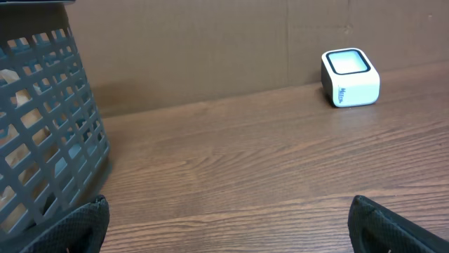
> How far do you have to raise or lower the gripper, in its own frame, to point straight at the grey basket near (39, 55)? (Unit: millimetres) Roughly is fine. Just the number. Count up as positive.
32
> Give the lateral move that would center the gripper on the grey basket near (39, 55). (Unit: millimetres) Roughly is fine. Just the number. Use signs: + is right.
-217
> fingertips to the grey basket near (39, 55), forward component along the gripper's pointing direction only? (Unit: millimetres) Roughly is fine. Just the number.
201
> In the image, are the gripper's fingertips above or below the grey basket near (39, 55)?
below
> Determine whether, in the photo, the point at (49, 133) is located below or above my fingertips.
above
